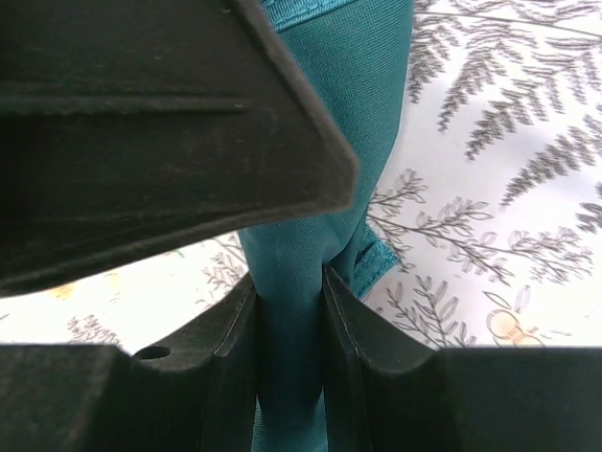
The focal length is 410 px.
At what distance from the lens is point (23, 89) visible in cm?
4.9

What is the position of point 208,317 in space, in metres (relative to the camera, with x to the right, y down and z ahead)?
(-0.022, 0.022, 0.097)

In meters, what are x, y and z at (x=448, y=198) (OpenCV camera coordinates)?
(0.048, -0.009, 0.135)

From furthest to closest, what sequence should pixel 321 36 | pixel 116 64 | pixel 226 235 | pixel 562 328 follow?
pixel 226 235, pixel 562 328, pixel 321 36, pixel 116 64

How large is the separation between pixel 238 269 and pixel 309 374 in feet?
0.197

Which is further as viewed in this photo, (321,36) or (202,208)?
(321,36)

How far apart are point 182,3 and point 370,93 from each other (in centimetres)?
6.7

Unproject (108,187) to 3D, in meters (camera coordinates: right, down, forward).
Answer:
(-0.031, -0.006, 0.066)

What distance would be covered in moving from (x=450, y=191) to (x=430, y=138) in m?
0.019

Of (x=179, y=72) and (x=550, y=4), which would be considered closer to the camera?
(x=179, y=72)

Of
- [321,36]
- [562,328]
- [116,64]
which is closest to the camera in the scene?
[116,64]

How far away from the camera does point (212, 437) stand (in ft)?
0.207

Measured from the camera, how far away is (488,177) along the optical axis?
0.424 feet

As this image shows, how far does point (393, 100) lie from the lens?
0.412ft

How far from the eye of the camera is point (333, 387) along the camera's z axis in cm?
9.2

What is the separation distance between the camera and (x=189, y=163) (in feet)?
0.231

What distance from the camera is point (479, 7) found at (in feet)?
0.399

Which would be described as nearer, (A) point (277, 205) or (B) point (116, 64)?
(B) point (116, 64)

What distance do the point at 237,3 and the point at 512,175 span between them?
3.94 inches

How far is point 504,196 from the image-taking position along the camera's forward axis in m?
0.128

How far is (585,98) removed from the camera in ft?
0.379

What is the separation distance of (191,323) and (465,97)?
0.104 metres

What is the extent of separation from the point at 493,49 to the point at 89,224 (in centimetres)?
12.0
